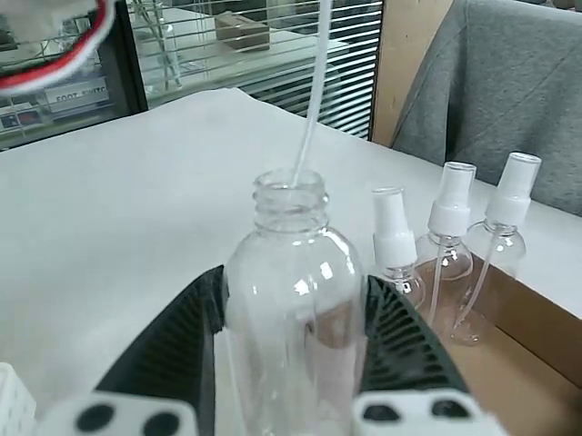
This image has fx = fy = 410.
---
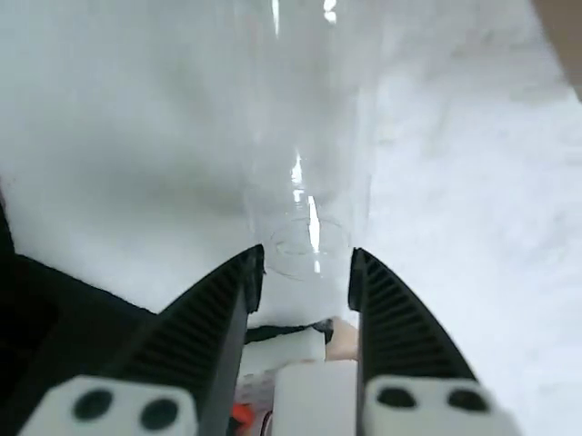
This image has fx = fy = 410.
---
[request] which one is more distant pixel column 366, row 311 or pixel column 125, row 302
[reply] Pixel column 125, row 302
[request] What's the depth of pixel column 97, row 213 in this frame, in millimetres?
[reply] 172 mm
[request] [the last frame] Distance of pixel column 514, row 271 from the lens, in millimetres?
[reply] 182 mm
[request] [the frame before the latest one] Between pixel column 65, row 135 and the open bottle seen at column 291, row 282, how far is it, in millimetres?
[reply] 665 mm
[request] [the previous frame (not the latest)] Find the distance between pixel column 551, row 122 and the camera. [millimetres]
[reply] 508 mm
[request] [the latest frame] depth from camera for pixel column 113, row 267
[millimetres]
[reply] 188 mm
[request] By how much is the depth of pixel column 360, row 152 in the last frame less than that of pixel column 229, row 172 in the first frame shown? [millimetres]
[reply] 423 mm
